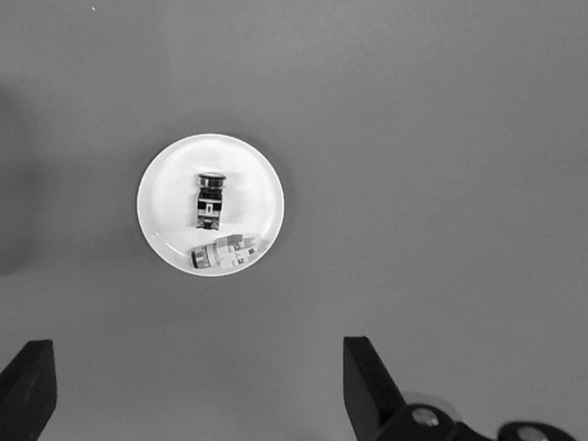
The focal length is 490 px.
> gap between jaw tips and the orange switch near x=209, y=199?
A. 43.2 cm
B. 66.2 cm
A
